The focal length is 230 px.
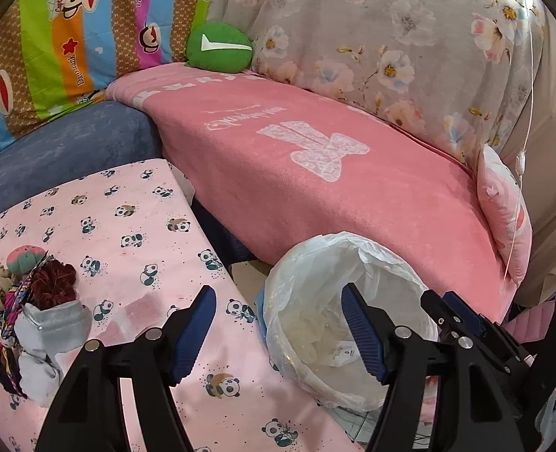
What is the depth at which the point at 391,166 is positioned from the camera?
53.6cm

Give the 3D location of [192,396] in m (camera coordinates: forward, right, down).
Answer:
(0.174, -0.086, 0.171)

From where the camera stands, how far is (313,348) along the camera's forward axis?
408 millimetres

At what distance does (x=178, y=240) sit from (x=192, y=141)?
315 millimetres

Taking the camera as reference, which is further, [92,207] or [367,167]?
[367,167]

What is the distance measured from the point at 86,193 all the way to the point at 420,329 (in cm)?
61.5

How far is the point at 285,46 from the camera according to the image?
846 millimetres

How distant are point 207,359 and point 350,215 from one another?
30.6cm

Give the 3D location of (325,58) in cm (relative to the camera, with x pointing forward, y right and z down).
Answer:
(79.9, 20.5, -72.6)

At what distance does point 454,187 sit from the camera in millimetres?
563

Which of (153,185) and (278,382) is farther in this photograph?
(153,185)

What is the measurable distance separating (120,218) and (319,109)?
27.58 inches

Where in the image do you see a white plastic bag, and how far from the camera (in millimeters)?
(307,282), 398 millimeters

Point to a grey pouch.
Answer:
[57,326]

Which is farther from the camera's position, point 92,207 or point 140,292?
point 92,207

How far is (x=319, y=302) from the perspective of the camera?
457mm

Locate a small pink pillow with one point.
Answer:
(506,207)

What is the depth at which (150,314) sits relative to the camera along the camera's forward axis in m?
0.21

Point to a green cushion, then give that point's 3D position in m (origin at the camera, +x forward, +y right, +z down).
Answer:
[218,47], at (0.874, -0.294, -0.886)

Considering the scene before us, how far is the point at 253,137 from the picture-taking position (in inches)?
18.19

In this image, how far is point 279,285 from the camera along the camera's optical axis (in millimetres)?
265

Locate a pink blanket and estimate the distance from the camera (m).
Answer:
[314, 170], 0.427 m
